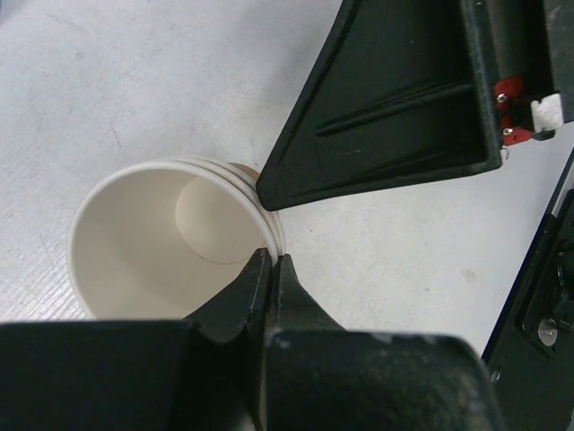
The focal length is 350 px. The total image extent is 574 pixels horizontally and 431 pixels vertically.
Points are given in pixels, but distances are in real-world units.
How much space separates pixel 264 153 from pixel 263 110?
3.6 cm

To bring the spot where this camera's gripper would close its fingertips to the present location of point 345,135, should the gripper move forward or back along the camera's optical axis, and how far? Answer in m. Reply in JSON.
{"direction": "back", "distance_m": 0.032}

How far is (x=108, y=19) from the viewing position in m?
0.248

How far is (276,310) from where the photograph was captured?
86mm

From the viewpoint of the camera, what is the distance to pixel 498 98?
0.100 metres

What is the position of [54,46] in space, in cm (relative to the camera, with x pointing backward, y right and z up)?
(-23.4, -15.5, 11.6)

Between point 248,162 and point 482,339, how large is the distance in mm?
288

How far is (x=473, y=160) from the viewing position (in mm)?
100

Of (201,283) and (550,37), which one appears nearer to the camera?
(550,37)

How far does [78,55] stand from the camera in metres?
0.239

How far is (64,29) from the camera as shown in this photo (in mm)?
237

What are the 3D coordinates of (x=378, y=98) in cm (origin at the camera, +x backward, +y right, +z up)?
(-11.1, 2.9, 3.8)

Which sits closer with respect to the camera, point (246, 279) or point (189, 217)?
point (246, 279)

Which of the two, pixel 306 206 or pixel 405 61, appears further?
pixel 306 206

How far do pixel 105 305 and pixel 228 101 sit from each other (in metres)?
0.182

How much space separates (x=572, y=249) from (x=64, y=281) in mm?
480

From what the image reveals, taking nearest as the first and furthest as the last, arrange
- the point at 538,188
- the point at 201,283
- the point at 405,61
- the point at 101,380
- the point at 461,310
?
the point at 101,380, the point at 405,61, the point at 201,283, the point at 461,310, the point at 538,188

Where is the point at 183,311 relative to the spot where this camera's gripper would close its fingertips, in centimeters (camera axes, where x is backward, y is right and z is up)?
(-3.0, -4.7, -2.9)

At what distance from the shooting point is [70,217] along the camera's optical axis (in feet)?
0.749

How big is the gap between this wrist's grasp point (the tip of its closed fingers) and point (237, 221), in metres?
0.058

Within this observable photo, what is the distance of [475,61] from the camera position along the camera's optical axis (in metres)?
0.090

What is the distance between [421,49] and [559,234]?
1.328 feet

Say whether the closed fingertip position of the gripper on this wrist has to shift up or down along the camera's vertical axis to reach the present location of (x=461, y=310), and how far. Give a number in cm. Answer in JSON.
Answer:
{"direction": "down", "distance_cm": 7.1}

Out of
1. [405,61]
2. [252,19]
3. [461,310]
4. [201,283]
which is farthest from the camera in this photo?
[461,310]

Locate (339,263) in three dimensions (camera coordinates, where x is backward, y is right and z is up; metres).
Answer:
(-0.297, 0.046, -0.037)

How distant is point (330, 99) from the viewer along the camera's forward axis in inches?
4.55
